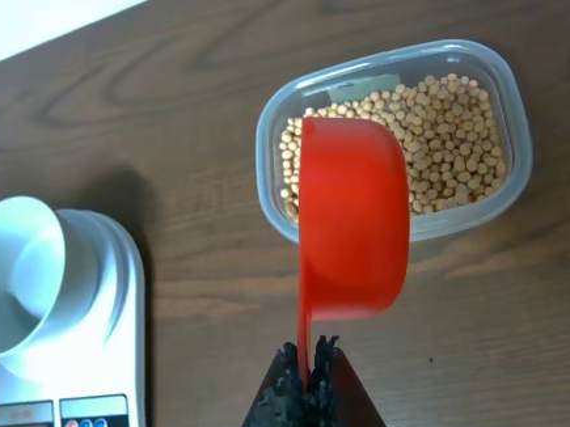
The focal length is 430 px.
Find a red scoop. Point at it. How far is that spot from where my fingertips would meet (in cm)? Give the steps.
Where the fingertips would meet: at (296, 389), depth ~ 9.5 cm
Red scoop: at (354, 215), depth ~ 9.5 cm
Forward = object depth - fingertip depth = 9.5 - 9.5 = 0.0 cm
Right of the fingertips ~ 1.3 cm
Down from the fingertips ~ -3.9 cm
Straight-line distance = sqrt(forward**2 + right**2 + down**2) = sqrt(0.0**2 + 1.3**2 + (-3.9)**2) = 4.1 cm
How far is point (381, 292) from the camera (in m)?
0.097
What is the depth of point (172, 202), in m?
0.379
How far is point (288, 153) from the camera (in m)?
0.286
